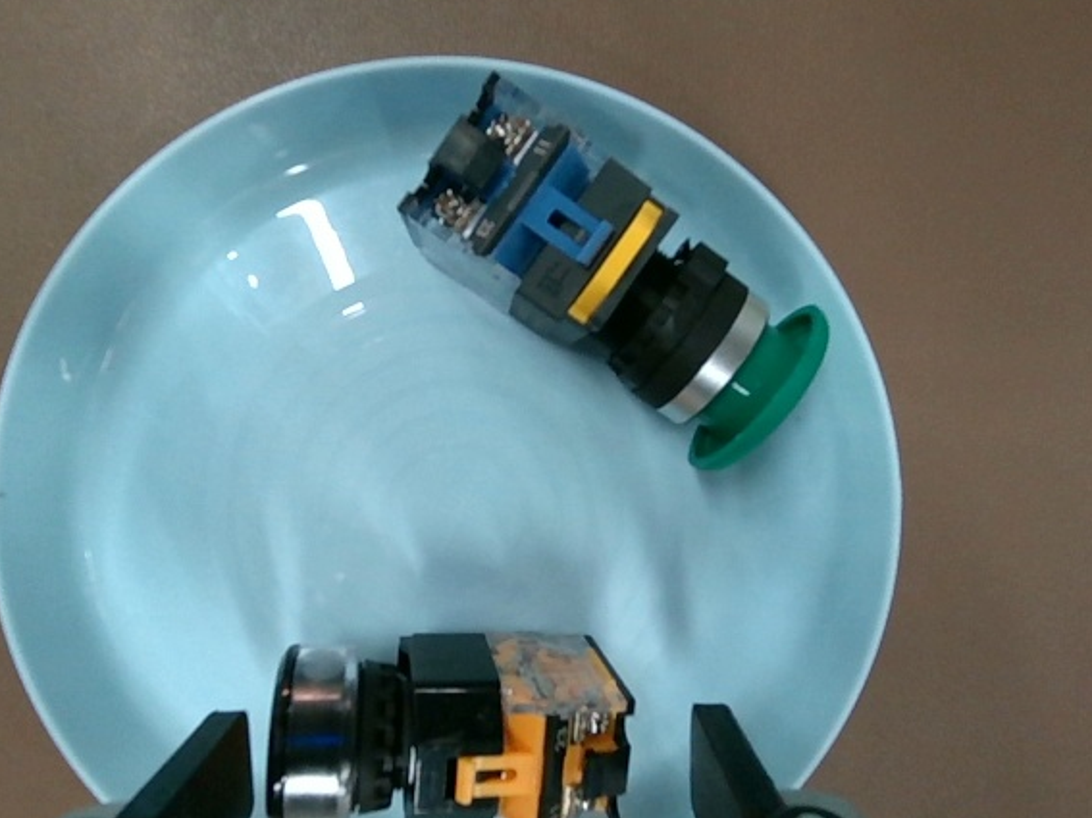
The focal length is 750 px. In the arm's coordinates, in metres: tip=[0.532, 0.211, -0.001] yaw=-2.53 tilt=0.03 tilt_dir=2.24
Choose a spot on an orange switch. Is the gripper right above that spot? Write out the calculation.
Orange switch: pixel (449, 743)
Where the gripper would land: (475, 723)
Gap right in the picture: about -0.003 m
Gap up in the picture: about 0.010 m, ignoring height (the point only appears below the landing spot because of the viewpoint)
Picture right, in the arm's axes = (cos(yaw), sin(yaw)) = (cos(-2.53), sin(-2.53)) = (-0.819, -0.574)
Picture up, in the arm's axes = (-sin(yaw), cos(yaw)) = (0.574, -0.819)
Move = gap right * picture right + gap up * picture up = -0.003 * (-0.819, -0.574) + 0.010 * (0.574, -0.819) = (0.008, -0.006) m
Goal = tip + move = (0.532, 0.211) + (0.008, -0.006) = (0.540, 0.205) m
Length of the move = sqrt(0.008^2 + (-0.006)^2) = 0.010 m
Lined up (within 0.02 m)? 0.010 < 0.02, so yes
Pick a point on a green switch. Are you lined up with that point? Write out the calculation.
Green switch: pixel (613, 281)
Where the gripper would land: (475, 723)
Gap right in the picture: about 0.027 m
Gap up in the picture: about 0.092 m
Picture right, in the arm's axes = (cos(yaw), sin(yaw)) = (cos(-2.53), sin(-2.53)) = (-0.819, -0.574)
Picture up, in the arm's axes = (-sin(yaw), cos(yaw)) = (0.574, -0.819)
Move = gap right * picture right + gap up * picture up = 0.027 * (-0.819, -0.574) + 0.092 * (0.574, -0.819) = (0.031, -0.091) m
Goal = tip + move = (0.532, 0.211) + (0.031, -0.091) = (0.563, 0.120) m
Length of the move = sqrt(0.031^2 + (-0.091)^2) = 0.096 m
Lined up (within 0.02 m)? 0.096 >= 0.02, so no
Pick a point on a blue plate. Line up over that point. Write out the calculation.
Blue plate: pixel (133, 472)
Where the gripper would land: (475, 723)
Gap right in the picture: about -0.076 m
Gap up in the picture: about 0.056 m
Picture right, in the arm's axes = (cos(yaw), sin(yaw)) = (cos(-2.53), sin(-2.53)) = (-0.819, -0.574)
Picture up, in the arm's axes = (-sin(yaw), cos(yaw)) = (0.574, -0.819)
Move = gap right * picture right + gap up * picture up = -0.076 * (-0.819, -0.574) + 0.056 * (0.574, -0.819) = (0.094, -0.002) m
Goal = tip + move = (0.532, 0.211) + (0.094, -0.002) = (0.626, 0.209) m
Length of the move = sqrt(0.094^2 + (-0.002)^2) = 0.094 m
Lined up before moving (within 0.02 m)? 0.094 >= 0.02, so no
